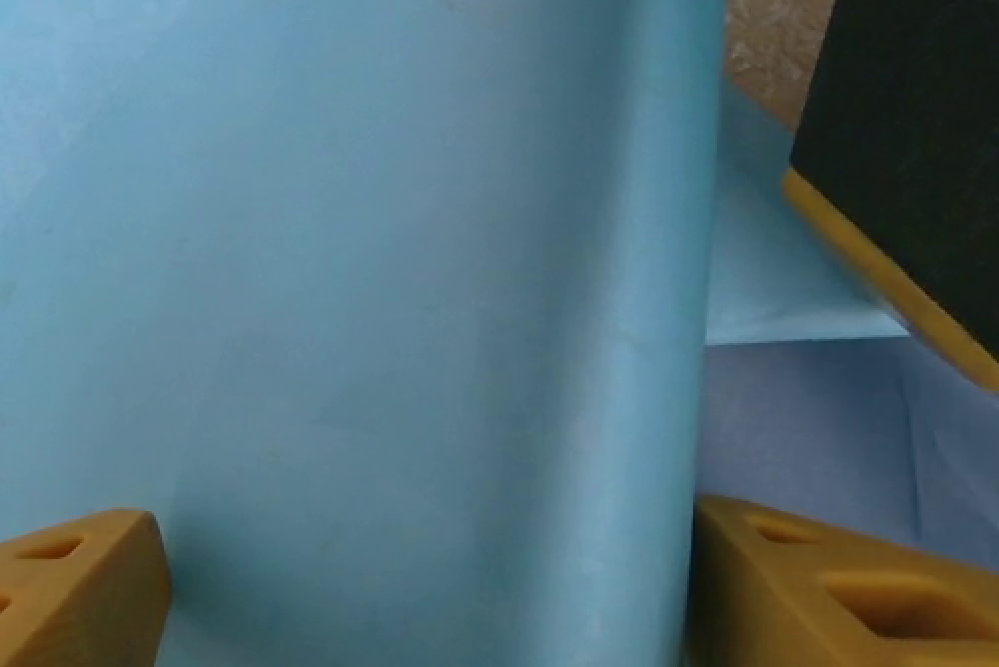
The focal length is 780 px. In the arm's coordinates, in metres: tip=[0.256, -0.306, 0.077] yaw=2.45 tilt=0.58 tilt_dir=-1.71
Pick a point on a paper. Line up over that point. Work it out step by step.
Paper: at (333, 315)
Spot straight below the gripper: (411, 534)
Error right in the image ≈ -0.007 m
Error up in the image ≈ 0.026 m
Image right, in the arm's axes = (cos(yaw), sin(yaw)) = (cos(2.45), sin(2.45)) = (-0.770, 0.638)
Image up, in the arm's axes = (-sin(yaw), cos(yaw)) = (-0.638, -0.770)
Move = error right · image right + error up · image up = -0.007 · (-0.770, 0.638) + 0.026 · (-0.638, -0.770) = (-0.011, -0.024) m
Target = tip + move = (0.256, -0.306) + (-0.011, -0.024) = (0.245, -0.330) m
Distance to move = √((-0.011)² + (-0.024)²) = 0.026 m
Lined up before moving (within 0.02 m)? 0.026 ≥ 0.02, so no
